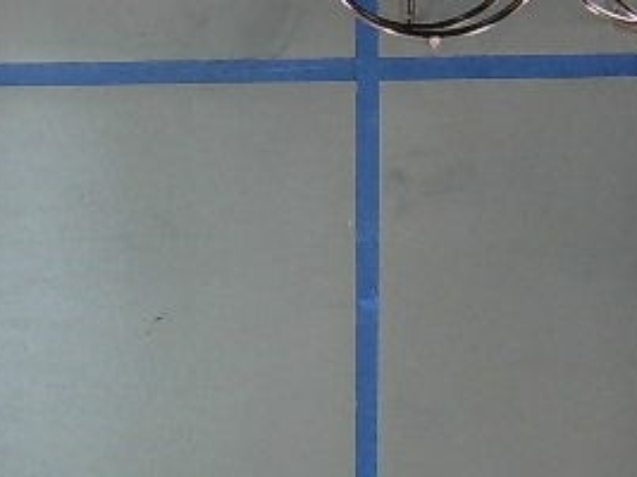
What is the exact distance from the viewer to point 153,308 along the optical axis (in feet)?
1.615

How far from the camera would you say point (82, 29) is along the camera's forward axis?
0.464m

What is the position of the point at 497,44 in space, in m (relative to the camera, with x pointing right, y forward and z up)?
(0.076, 0.464, 0.082)

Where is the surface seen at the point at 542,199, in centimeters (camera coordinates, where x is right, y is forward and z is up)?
(9.7, 47.9, 1.7)

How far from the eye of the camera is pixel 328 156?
0.476m

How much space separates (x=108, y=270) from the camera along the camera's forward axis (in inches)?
19.23

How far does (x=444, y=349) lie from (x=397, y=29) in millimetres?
151

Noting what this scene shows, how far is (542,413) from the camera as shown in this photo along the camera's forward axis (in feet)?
1.645

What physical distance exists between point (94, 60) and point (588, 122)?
213 mm

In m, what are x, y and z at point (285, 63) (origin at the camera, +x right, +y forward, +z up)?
(-0.014, 0.467, 0.075)

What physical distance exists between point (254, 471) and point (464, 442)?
95 millimetres

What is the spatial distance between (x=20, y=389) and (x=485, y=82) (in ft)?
0.813

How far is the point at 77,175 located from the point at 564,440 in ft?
0.807

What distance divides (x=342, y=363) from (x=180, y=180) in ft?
0.358

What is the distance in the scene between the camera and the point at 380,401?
0.501 meters

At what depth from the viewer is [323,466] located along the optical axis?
508mm

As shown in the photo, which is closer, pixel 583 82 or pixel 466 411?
pixel 583 82

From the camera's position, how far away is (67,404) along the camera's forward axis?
503mm

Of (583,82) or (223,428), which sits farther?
(223,428)

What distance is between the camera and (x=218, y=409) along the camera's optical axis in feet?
1.649
